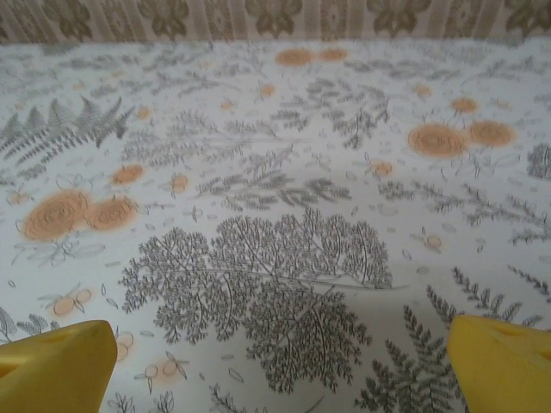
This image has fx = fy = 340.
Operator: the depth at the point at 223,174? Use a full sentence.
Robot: The range from the camera to the point at 223,174 is 9.8 in.
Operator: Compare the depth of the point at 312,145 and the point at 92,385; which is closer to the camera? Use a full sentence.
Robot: Between the point at 312,145 and the point at 92,385, the lens is nearest to the point at 92,385.
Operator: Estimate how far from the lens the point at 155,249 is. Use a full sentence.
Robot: The distance from the camera to the point at 155,249 is 8.3 in.
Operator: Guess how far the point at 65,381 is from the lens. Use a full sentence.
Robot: The point at 65,381 lies at roughly 2.9 in from the camera.
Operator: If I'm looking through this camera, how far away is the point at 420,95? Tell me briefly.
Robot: The depth of the point at 420,95 is 11.4 in.
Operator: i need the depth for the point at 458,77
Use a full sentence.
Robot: Seen from the camera, the point at 458,77 lies at a depth of 11.9 in.
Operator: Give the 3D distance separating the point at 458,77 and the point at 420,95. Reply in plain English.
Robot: Straight-line distance, the point at 458,77 to the point at 420,95: 1.9 in.
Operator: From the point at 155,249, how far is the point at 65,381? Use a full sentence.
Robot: As the crow flies, the point at 155,249 to the point at 65,381 is 5.5 in.
